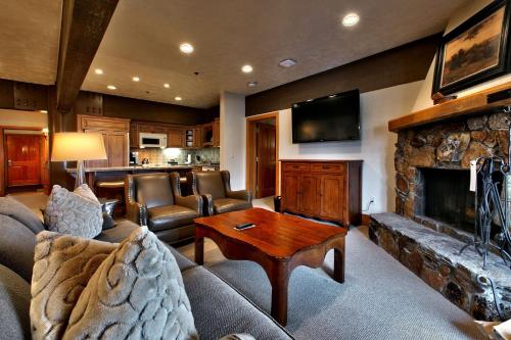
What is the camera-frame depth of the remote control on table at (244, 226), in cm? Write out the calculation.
Edges: (234, 228), (255, 224)
Actual span across the view ≈ 19.0 cm
Span in pixels = √((255 − 234)² + (228 − 224)²) = 21 px
Focal length ≈ 240 px
Distance = focal length × actual span ÷ span in pixels = 240 × 19.0 ÷ 21 = 217.1 cm
